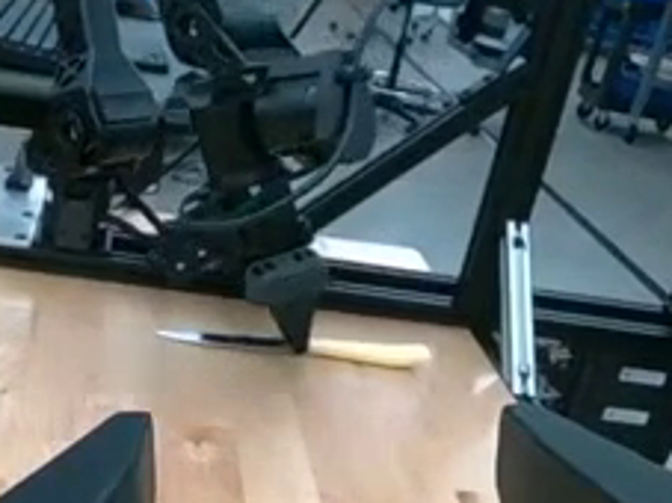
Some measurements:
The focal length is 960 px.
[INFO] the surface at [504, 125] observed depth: 82.0 centimeters.
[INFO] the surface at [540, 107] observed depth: 80.4 centimeters.
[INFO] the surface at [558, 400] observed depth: 91.2 centimeters.
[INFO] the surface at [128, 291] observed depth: 78.0 centimeters.
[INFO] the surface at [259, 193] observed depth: 69.3 centimeters.
